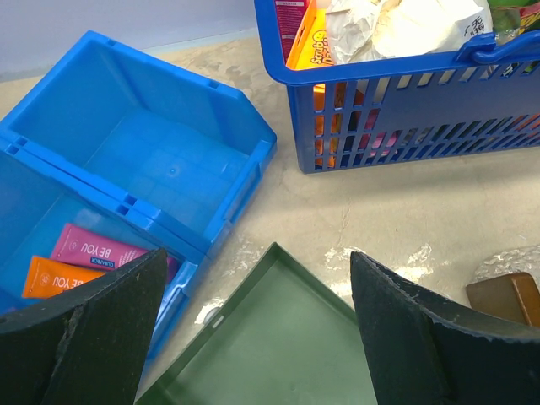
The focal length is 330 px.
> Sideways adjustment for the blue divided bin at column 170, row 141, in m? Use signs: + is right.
-0.130
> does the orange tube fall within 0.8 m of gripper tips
Yes.
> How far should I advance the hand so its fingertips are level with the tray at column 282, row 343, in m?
0.039
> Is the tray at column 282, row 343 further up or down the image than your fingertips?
Down.
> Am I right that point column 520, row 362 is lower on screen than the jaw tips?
Yes.
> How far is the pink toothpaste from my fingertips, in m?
0.310
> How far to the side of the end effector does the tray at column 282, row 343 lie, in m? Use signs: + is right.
0.016
